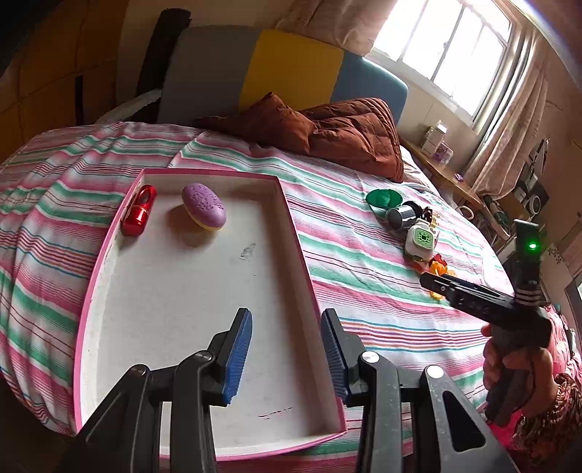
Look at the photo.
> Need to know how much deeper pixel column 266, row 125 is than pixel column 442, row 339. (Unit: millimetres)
154
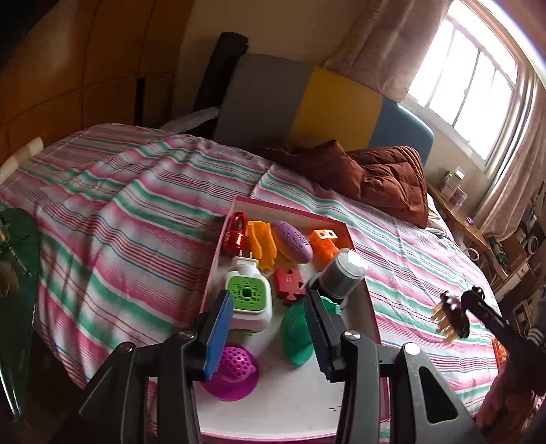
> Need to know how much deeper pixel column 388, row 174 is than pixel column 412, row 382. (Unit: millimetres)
505
